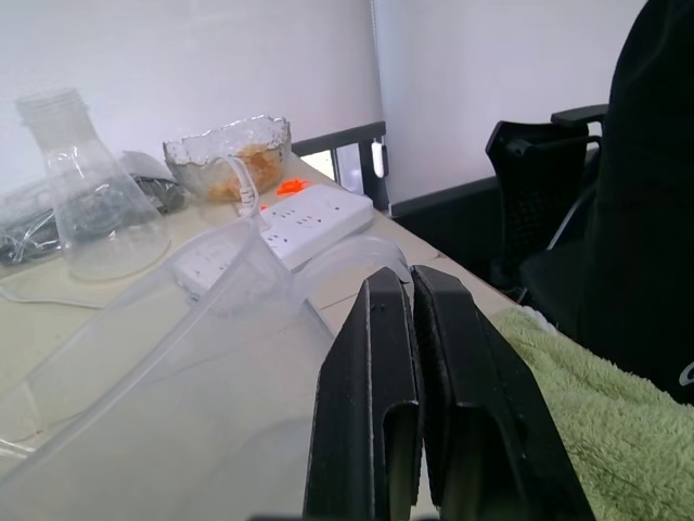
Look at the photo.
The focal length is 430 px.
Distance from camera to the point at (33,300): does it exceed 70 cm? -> No
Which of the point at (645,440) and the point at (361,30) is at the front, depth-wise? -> The point at (645,440)
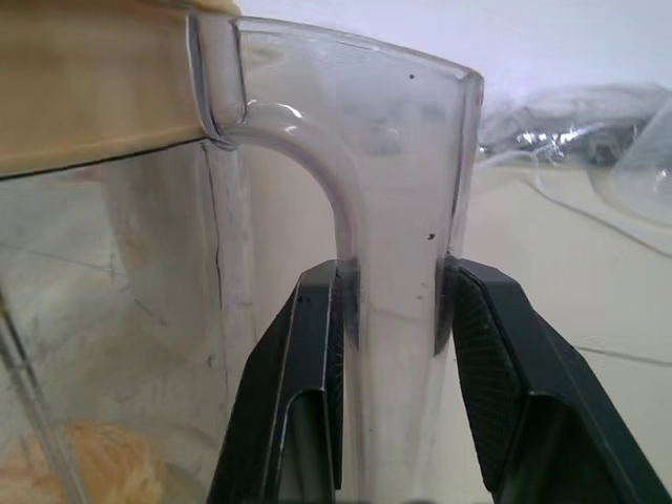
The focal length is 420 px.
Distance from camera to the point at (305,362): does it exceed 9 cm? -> No
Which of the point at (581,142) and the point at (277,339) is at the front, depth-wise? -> The point at (277,339)
